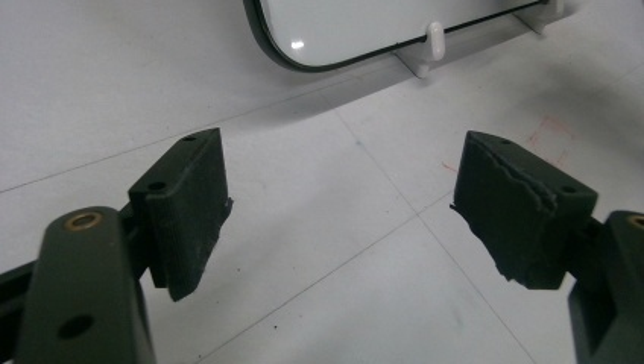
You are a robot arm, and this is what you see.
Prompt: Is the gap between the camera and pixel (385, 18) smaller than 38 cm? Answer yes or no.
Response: yes

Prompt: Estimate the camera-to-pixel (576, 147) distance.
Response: about 23.5 cm

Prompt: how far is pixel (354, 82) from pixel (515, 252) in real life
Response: about 15.2 cm

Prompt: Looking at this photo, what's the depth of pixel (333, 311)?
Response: about 13.4 cm

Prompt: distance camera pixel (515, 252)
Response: about 8.2 cm

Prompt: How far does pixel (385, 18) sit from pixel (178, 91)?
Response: about 11.8 cm

